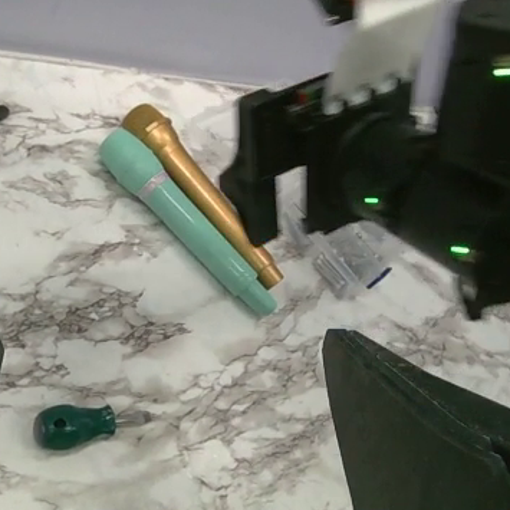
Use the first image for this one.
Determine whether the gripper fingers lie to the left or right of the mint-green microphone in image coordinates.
right
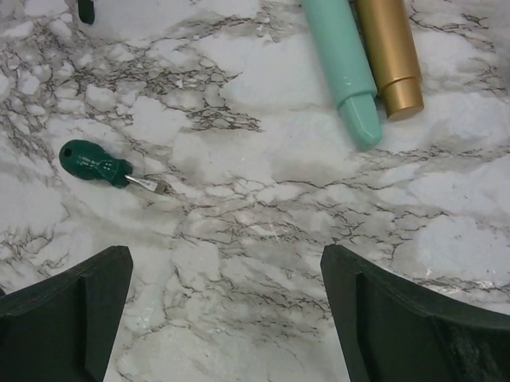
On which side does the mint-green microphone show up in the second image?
right
